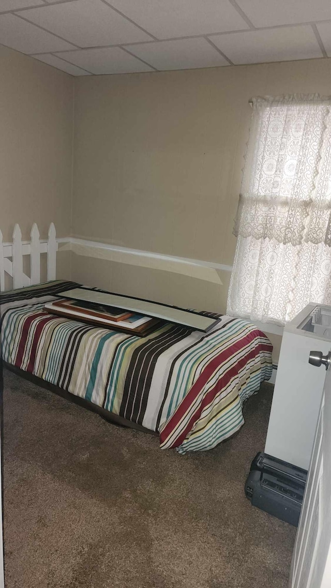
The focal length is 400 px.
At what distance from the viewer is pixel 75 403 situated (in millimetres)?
2271

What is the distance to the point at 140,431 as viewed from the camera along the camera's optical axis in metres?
2.16

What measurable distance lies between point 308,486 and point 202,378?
0.87m

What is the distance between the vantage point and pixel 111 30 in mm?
2314

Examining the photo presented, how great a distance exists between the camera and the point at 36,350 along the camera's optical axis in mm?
2354

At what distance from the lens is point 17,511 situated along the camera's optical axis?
164 cm

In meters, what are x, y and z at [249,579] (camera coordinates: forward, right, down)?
(1.42, 0.30, 1.01)

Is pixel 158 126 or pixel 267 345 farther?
pixel 158 126

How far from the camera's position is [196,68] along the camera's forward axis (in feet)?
9.40

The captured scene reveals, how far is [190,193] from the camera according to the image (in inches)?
121

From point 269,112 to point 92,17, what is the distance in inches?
47.9

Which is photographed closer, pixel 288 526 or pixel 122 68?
pixel 288 526

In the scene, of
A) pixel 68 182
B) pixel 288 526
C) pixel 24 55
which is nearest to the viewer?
pixel 288 526

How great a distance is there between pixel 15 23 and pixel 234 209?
5.80 feet

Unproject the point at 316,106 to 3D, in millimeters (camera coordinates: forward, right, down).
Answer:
(2488, 939, -1165)

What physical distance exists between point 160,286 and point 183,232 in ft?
1.64

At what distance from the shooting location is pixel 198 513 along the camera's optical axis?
1701mm

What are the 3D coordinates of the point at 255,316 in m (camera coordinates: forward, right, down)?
(2.88, 0.65, 0.16)

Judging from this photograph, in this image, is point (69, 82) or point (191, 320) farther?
point (69, 82)

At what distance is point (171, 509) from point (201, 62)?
8.89 ft

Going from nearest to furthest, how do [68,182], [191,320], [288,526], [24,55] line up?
[288,526] → [191,320] → [24,55] → [68,182]

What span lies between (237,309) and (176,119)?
150 cm

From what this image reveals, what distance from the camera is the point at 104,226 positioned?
138 inches
